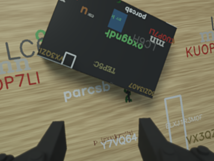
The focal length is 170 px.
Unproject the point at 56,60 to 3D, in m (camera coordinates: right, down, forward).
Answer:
(-0.054, -0.021, 0.180)

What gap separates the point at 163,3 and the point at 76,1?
0.426 ft

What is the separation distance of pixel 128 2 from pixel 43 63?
0.139 meters

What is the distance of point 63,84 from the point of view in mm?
215

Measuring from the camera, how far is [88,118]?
0.225 m

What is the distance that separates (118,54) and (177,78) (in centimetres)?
11.0

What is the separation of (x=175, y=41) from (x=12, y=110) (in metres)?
0.238

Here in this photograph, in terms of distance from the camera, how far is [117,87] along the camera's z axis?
0.232 metres

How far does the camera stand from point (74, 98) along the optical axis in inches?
8.65

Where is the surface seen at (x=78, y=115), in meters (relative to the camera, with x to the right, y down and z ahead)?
(-0.038, 0.045, 0.222)

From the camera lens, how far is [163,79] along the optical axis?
24.7 cm

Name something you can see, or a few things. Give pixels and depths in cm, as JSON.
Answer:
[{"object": "box", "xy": [107, 38], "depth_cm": 19.1}]

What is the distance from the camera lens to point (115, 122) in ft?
0.768

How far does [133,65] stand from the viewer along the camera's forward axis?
20.0cm

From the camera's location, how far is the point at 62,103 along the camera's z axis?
0.711 feet
